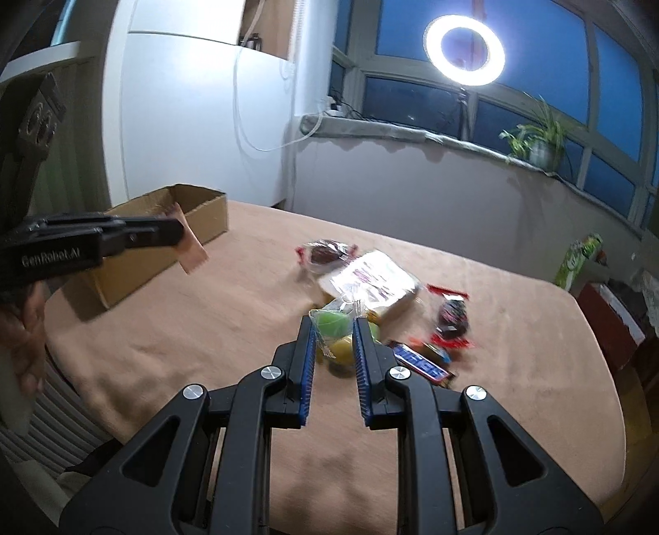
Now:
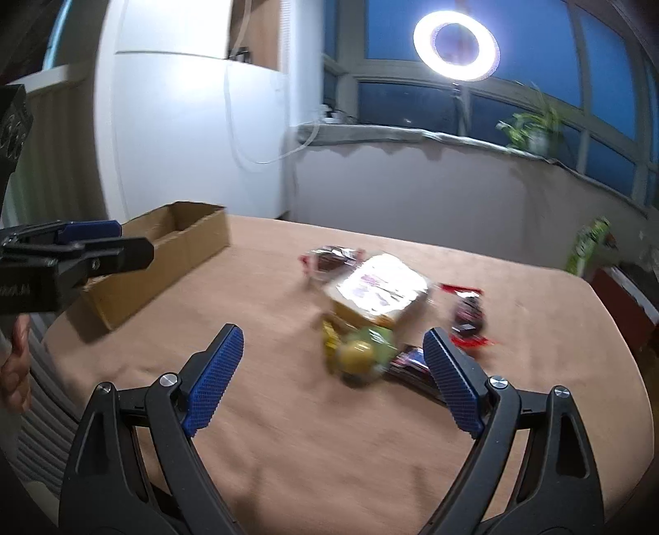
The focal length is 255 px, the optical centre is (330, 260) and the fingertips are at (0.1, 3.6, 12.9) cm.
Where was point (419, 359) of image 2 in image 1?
[402, 355]
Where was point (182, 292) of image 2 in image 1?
[179, 274]
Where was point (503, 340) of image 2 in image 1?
[484, 344]
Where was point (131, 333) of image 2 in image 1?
[128, 313]
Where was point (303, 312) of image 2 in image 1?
[295, 301]
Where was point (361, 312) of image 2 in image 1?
[351, 306]
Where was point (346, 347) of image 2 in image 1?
[334, 338]
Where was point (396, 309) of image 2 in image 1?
[384, 305]
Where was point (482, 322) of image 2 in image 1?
[464, 324]
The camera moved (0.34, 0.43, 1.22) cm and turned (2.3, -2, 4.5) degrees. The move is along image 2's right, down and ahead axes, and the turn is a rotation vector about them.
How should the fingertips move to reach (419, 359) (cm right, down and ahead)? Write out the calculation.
Match in image 1: (402, 355)
Lens distortion: too large to triangulate
Estimated depth: about 18.3 cm
Right of the camera: about 7.1 cm
Down from the camera: about 7.9 cm
From the fingertips = (right, down, depth) - fingertips = (7.1, 7.9, 18.3) - (0.1, 3.6, 12.9) = (7.0, 4.3, 5.4) cm
Between the fingers? no
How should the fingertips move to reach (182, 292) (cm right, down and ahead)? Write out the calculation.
Match in image 1: (179, 274)
Lens distortion: too large to triangulate
Estimated depth: about 27.8 cm
Right of the camera: about -18.6 cm
Down from the camera: about 4.1 cm
From the fingertips = (right, down, depth) - fingertips = (-18.6, 4.1, 27.8) - (0.1, 3.6, 12.9) = (-18.7, 0.5, 14.9) cm
Between the fingers? no
